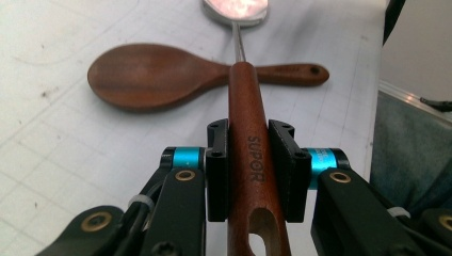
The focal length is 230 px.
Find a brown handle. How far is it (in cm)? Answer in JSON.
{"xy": [308, 75], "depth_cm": 21.8}
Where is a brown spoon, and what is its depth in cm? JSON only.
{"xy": [146, 77], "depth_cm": 19.8}
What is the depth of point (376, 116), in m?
0.309
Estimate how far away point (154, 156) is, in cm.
16.8
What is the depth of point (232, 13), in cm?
26.4
